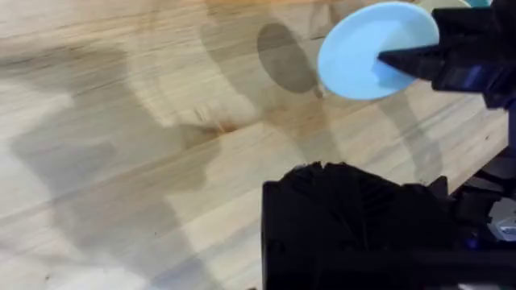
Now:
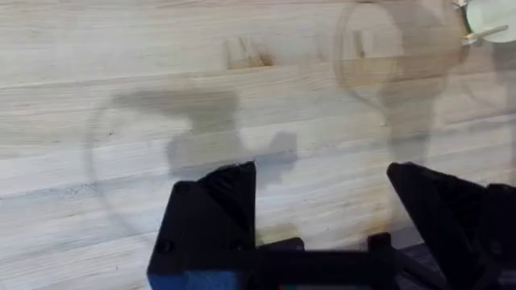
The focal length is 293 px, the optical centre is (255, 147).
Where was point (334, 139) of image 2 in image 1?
hidden
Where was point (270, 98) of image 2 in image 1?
[238, 167]
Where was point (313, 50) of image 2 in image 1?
[273, 102]
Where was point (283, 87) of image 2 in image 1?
[250, 151]
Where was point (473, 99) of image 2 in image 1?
[409, 112]
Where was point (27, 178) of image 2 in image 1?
out of view
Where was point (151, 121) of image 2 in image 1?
[102, 241]
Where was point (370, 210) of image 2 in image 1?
hidden
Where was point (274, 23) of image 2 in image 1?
[229, 82]
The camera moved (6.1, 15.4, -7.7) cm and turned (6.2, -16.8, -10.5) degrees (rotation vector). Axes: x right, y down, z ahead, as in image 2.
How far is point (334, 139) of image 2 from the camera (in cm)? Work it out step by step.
Same point in image 1: hidden, so can't triangulate
Depth ≈ 50.1 cm
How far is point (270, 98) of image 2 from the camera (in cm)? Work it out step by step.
Same point in image 1: (238, 167)
Lens distortion: small
Without the rotation = (238, 167) rotated by (-6.2, 16.8, 10.5) degrees = (319, 205)
Parallax in y = 205 − 98 = 107 px
Pixels from centre = 205 − 147 = 58 px
Depth = (focal length × move down − pixels from centre × move ahead) / parallax = (293 × 15.4 − 58 × (-7.7)) / 107 = (4512.2 − (-446.6)) / 107 = 4958.8 / 107 = 46.3 cm
